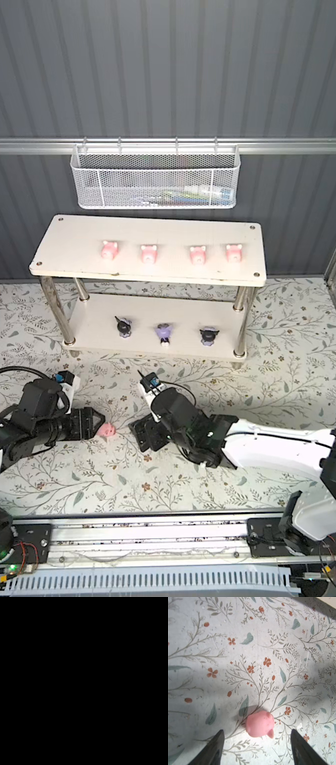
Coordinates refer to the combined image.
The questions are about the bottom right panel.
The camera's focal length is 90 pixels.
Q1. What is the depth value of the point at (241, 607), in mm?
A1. roughly 161mm

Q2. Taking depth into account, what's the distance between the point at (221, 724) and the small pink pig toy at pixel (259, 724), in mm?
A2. roughly 53mm

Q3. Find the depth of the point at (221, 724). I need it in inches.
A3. roughly 5.2in

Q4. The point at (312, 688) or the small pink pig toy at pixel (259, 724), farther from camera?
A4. the point at (312, 688)

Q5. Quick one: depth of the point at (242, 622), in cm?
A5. roughly 15.9cm

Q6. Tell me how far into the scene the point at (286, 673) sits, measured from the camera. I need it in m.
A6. roughly 0.186m

